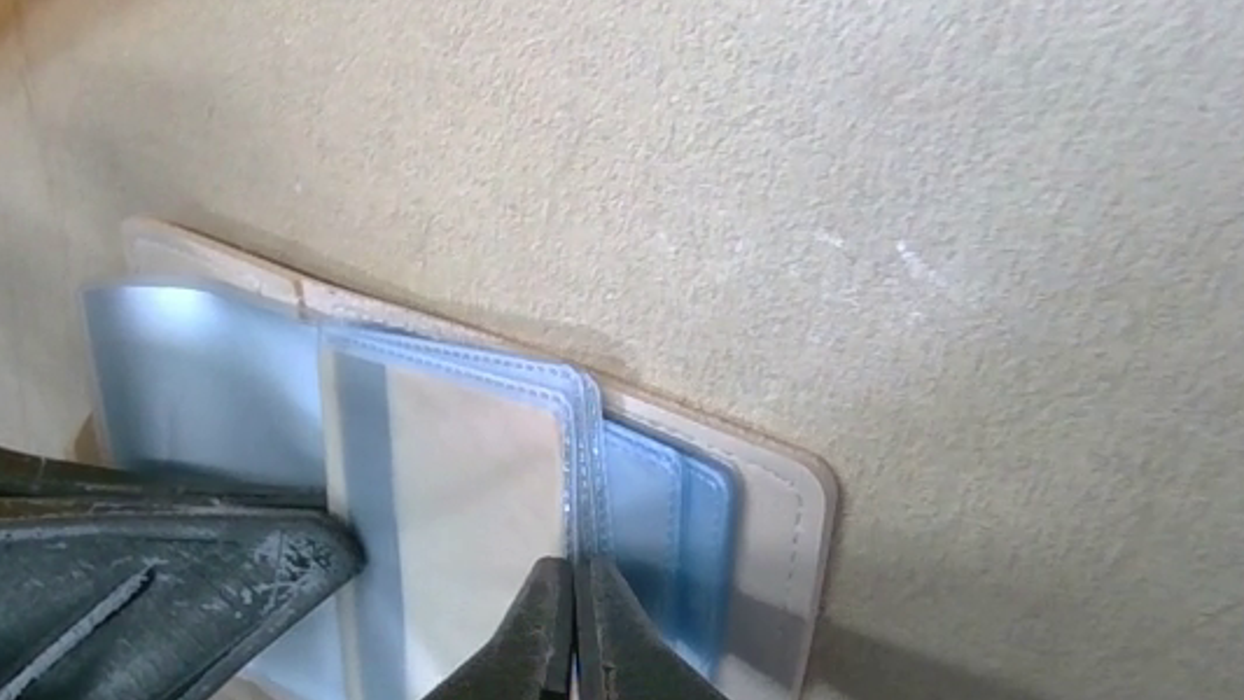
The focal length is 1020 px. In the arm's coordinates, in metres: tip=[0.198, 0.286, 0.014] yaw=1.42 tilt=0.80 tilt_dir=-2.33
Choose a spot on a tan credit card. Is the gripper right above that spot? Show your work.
Tan credit card: pixel (463, 509)
Going straight down, the gripper lands at: (624, 547)
Error right in the image ≈ -0.029 m
Error up in the image ≈ 0.000 m
Image right, in the arm's axes = (cos(yaw), sin(yaw)) = (cos(1.42), sin(1.42)) = (0.150, 0.989)
Image up, in the arm's axes = (-sin(yaw), cos(yaw)) = (-0.989, 0.150)
Move = error right * image right + error up * image up = -0.029 * (0.150, 0.989) + 0.000 * (-0.989, 0.150) = (-0.004, -0.029) m
New position = tip + move = (0.198, 0.286) + (-0.004, -0.029) = (0.194, 0.257) m
Length of the move = sqrt((-0.004)^2 + (-0.029)^2) = 0.029 m
Lined up (within 0.02 m)? 0.029 >= 0.02, so no
